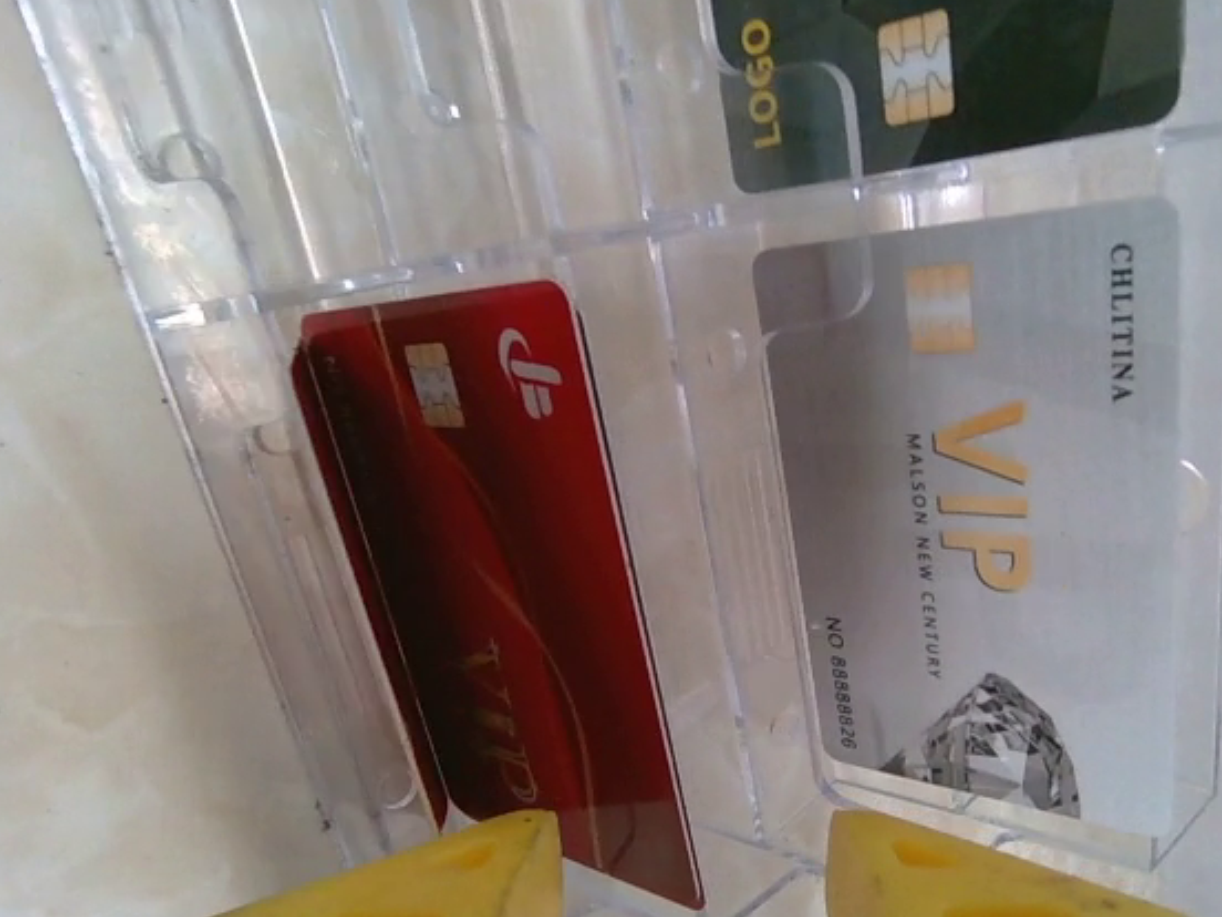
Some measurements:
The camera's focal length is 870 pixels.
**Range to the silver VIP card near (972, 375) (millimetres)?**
111

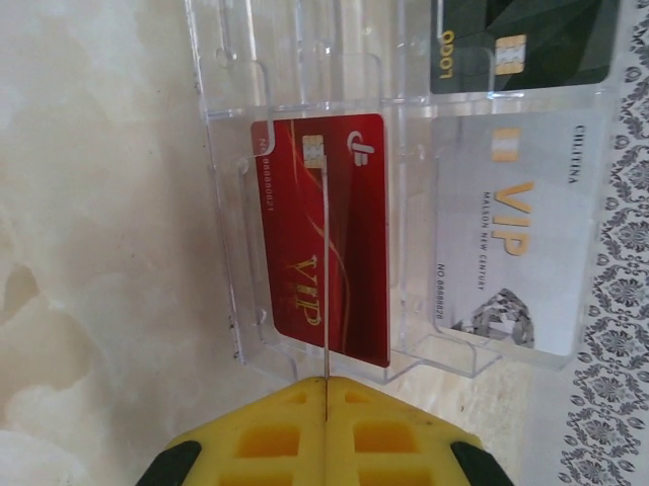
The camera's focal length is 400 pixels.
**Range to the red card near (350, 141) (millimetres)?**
123

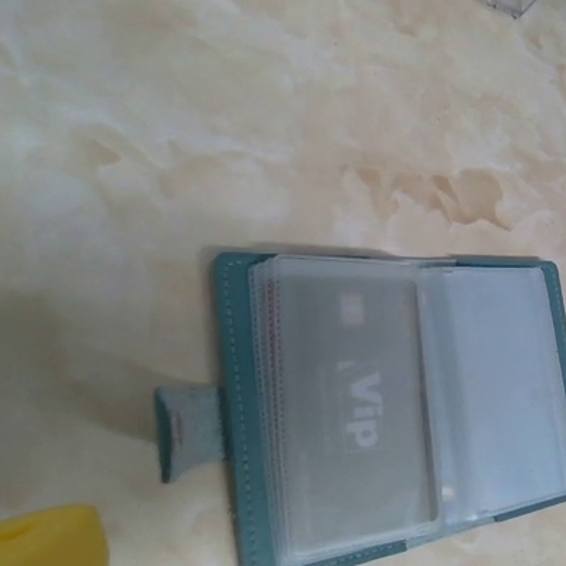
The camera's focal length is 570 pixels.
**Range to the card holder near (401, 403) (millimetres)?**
195

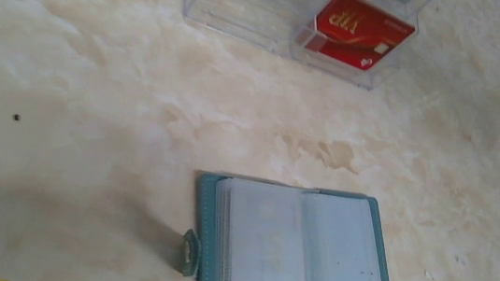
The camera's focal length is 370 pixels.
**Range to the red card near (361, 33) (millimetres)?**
300

